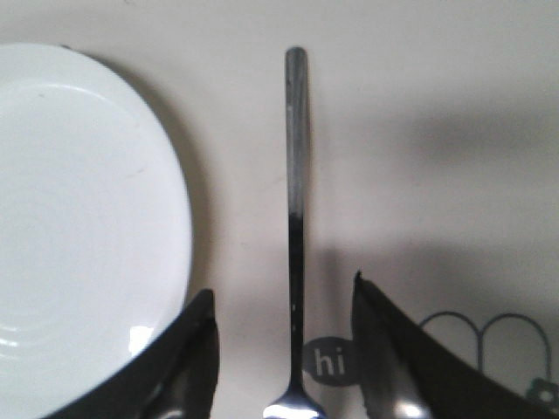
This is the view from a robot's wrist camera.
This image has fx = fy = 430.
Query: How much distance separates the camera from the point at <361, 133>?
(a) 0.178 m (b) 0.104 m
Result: (a)
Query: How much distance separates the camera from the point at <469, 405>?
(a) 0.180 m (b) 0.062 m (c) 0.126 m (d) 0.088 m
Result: (b)
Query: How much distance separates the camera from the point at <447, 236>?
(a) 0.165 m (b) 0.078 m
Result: (a)
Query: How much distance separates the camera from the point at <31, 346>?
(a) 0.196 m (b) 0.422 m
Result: (a)
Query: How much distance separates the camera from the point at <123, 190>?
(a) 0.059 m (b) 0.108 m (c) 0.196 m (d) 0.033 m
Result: (c)
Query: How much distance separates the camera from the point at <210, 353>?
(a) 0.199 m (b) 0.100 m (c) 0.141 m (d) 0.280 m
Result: (b)
